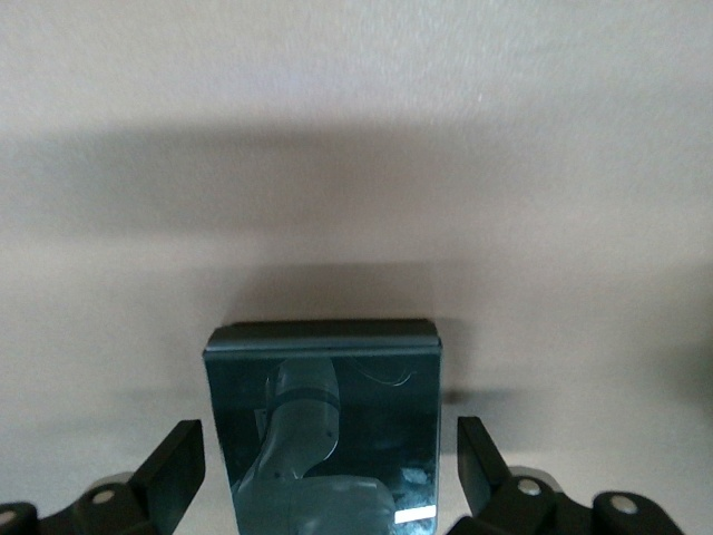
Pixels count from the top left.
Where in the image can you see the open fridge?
I don't see the open fridge anywhere in the frame.
The spot at (7, 362) or the spot at (496, 110): which one is nearer the camera?
I'd say the spot at (496, 110).
What distance separates the black glossy phone at pixel (323, 435) from the camera?
Estimated at 13 cm.
